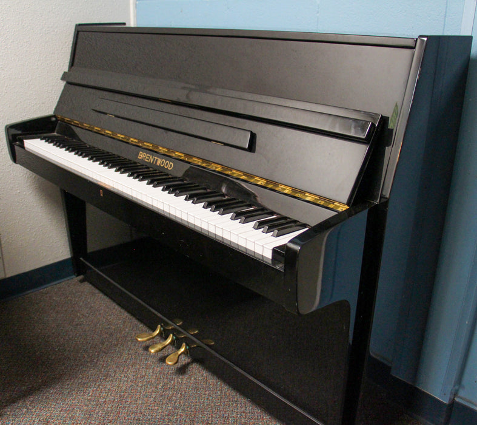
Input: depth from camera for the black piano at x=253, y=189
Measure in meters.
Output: It's about 1.912 meters away.
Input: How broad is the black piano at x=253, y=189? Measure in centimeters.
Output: Somewhere near 131.0 centimeters.
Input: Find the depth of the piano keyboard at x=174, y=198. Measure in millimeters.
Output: Its depth is about 1953 millimeters.
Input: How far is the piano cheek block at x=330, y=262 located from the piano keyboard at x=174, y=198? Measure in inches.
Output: They're about 21.5 inches apart.
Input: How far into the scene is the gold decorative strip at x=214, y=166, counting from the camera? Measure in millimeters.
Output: Somewhere near 2032 millimeters.
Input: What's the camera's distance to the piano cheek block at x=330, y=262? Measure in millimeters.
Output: Estimated at 1621 millimeters.
